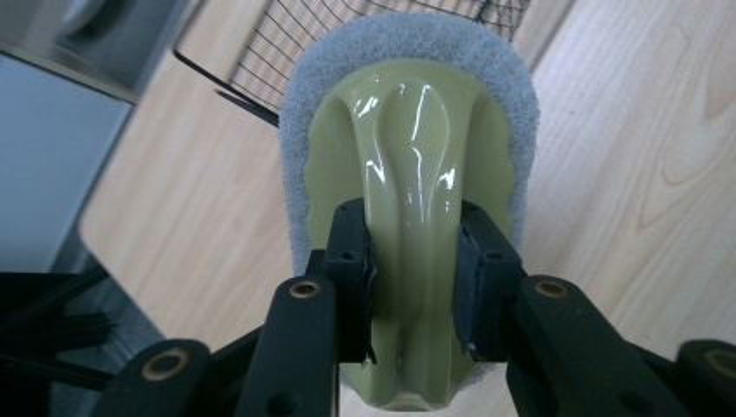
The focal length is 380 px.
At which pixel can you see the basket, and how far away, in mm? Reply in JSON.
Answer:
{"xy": [287, 44], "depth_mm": 343}

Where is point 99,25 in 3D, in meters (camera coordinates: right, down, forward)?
(-1.081, -0.741, 1.511)

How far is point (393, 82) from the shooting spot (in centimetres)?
8.4

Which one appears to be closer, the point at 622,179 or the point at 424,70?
the point at 424,70

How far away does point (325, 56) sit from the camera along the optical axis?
0.093 meters

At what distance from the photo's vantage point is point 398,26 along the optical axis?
0.090m

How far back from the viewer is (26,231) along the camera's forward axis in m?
1.172

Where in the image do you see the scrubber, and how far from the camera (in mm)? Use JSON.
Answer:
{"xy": [408, 131], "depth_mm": 85}

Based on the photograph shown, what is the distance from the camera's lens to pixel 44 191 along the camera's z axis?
3.809 feet

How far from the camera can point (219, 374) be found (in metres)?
0.063

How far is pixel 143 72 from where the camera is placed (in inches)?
53.53

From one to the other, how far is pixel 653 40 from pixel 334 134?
0.787 ft

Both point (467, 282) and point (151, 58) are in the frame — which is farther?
point (151, 58)

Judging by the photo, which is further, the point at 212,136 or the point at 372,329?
the point at 212,136

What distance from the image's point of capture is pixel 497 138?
3.79 inches

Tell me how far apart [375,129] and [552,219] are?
0.633 ft

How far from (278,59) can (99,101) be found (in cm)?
115.6

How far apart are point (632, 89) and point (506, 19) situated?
9.5 cm

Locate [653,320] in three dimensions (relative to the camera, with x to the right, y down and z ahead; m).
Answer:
(0.160, 0.063, 0.208)
